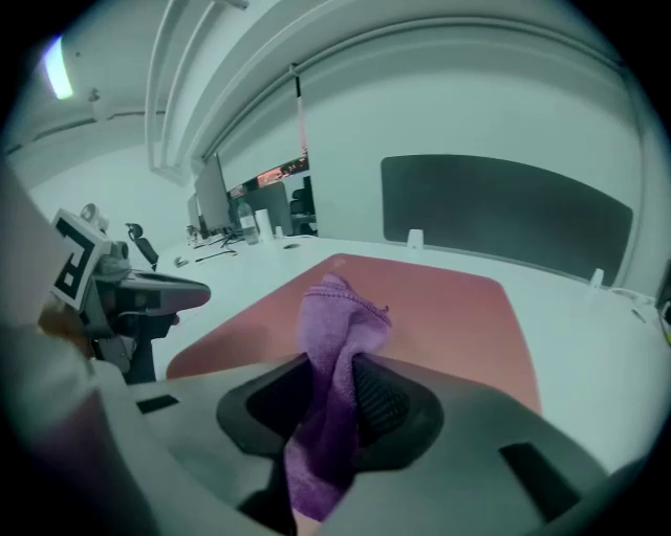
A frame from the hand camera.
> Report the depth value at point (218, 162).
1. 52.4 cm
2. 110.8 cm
1. 52.4 cm
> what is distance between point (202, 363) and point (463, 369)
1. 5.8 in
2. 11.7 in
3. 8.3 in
2. 11.7 in
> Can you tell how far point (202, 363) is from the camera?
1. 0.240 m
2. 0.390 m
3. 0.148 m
3. 0.148 m
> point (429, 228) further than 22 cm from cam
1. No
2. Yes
2. Yes
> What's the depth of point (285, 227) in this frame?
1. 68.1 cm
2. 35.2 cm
1. 68.1 cm
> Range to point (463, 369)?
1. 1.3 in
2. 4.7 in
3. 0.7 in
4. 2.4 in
2. 4.7 in
